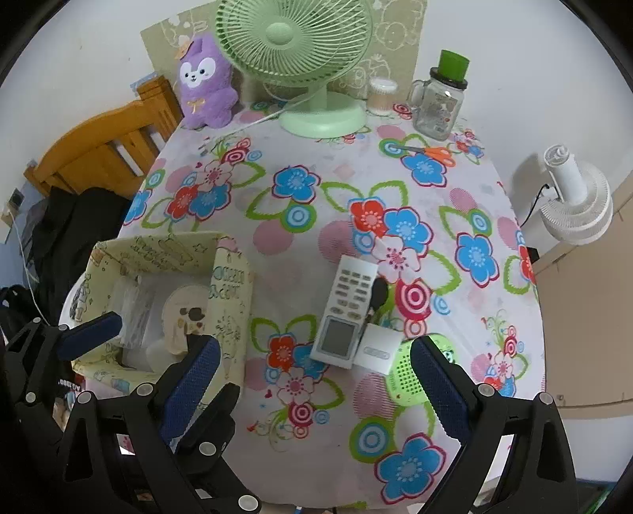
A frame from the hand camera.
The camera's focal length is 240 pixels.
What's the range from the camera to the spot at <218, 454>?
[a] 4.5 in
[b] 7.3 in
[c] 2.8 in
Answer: [c]
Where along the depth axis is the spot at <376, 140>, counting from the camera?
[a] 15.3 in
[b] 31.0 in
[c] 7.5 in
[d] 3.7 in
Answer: [a]
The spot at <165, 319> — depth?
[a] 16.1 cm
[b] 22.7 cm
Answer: [b]
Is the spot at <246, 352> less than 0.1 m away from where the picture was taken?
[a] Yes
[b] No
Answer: [b]
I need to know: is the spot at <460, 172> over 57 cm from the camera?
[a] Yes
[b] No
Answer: [b]
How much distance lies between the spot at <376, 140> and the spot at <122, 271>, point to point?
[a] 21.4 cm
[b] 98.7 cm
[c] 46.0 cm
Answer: [c]
